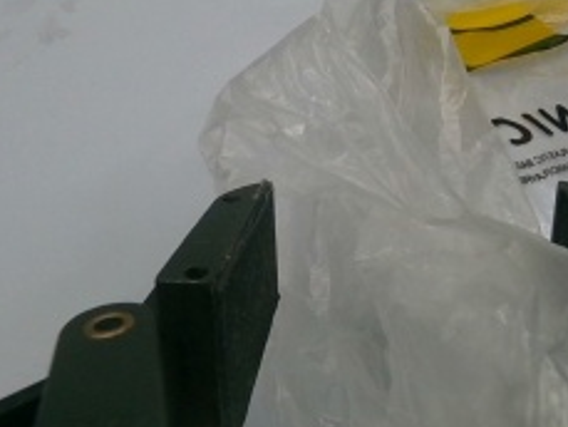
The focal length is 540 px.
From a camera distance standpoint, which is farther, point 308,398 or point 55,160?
point 55,160

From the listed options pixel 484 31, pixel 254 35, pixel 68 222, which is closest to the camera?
pixel 68 222

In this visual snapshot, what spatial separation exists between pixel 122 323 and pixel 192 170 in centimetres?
12.0

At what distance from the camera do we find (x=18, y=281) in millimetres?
164

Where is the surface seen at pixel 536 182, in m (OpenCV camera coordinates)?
(0.089, -0.011, 0.179)

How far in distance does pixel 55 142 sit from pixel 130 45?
0.190ft

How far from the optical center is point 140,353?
2.53 inches

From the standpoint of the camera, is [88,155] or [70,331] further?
[88,155]

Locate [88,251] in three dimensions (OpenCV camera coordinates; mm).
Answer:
(-57, 11, 169)

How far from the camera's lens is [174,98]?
21.0 cm

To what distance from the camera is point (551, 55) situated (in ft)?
0.722

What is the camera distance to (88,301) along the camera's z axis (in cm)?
16.0

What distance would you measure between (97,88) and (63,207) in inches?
2.28

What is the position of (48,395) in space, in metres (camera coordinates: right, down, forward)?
(-0.024, 0.019, 0.059)

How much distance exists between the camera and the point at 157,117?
20.4cm

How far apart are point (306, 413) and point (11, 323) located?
0.280 ft

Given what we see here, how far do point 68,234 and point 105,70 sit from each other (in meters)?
0.079

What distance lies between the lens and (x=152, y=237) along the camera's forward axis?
172 mm

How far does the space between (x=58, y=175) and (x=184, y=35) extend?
3.30 inches

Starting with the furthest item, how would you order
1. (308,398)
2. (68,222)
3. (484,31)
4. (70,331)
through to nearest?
(484,31) > (68,222) > (308,398) > (70,331)

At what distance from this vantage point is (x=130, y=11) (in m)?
0.247

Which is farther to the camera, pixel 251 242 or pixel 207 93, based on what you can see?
pixel 207 93

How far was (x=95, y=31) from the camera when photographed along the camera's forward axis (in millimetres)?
238
